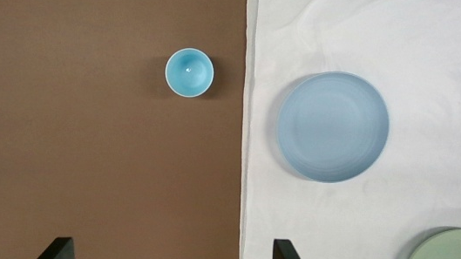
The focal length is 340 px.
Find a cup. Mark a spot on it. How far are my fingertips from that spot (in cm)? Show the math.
Where the fingertips would meet: at (173, 258), depth ~ 16.4 cm
Cup: at (189, 72), depth ~ 58.9 cm
Forward = object depth - fingertip depth = 58.9 - 16.4 = 42.5 cm
Right of the fingertips ~ 0.2 cm
Down from the fingertips ~ -16.4 cm
Straight-line distance = sqrt(forward**2 + right**2 + down**2) = sqrt(42.5**2 + 0.2**2 + (-16.4)**2) = 45.6 cm
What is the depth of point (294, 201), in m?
0.614
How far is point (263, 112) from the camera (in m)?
0.615
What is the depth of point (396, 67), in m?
0.591
